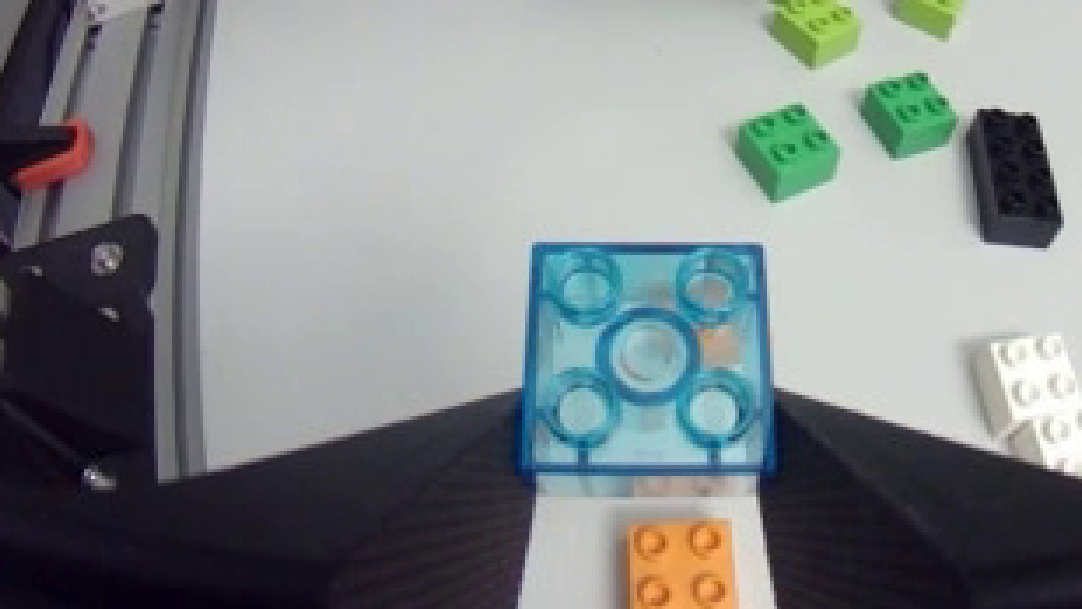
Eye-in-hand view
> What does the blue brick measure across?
33 mm or so.
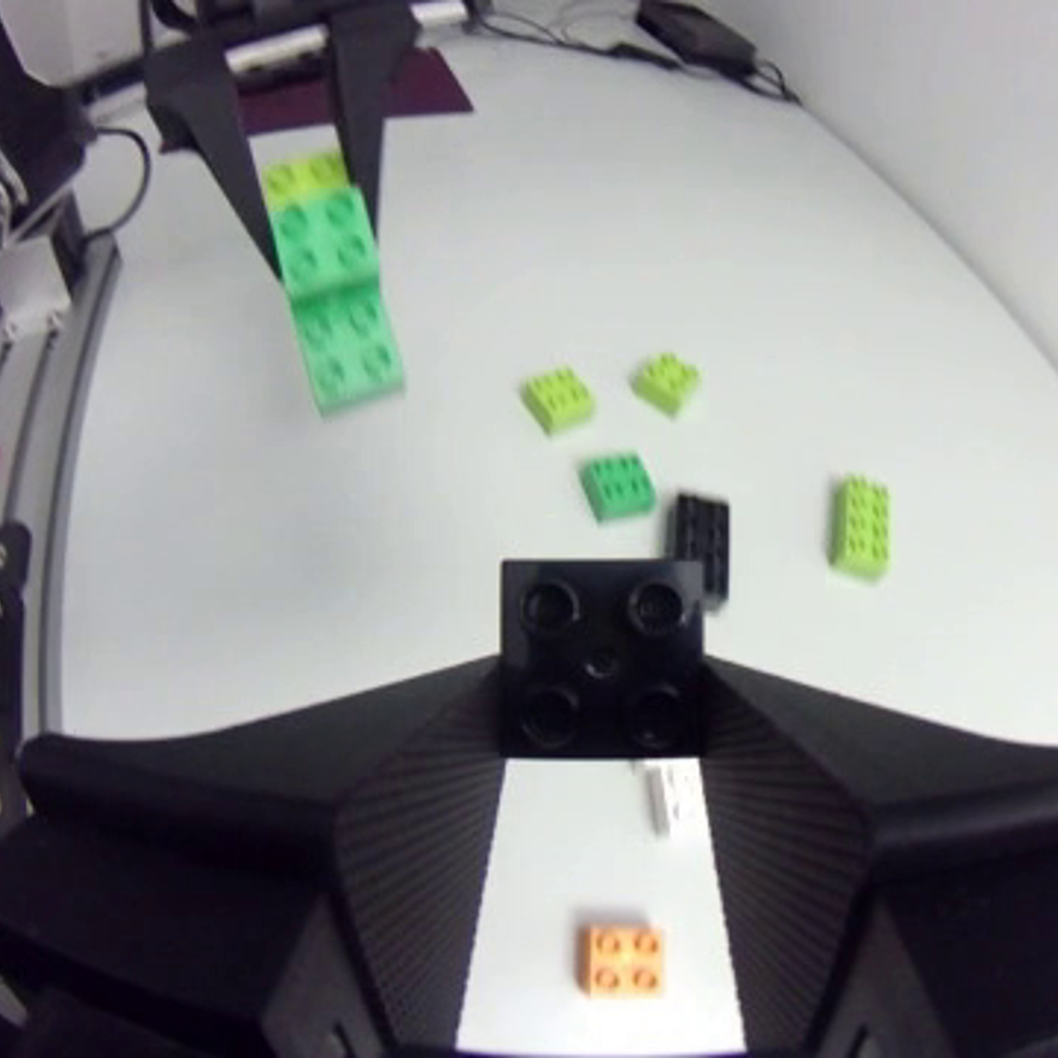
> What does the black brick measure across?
31 mm or so.
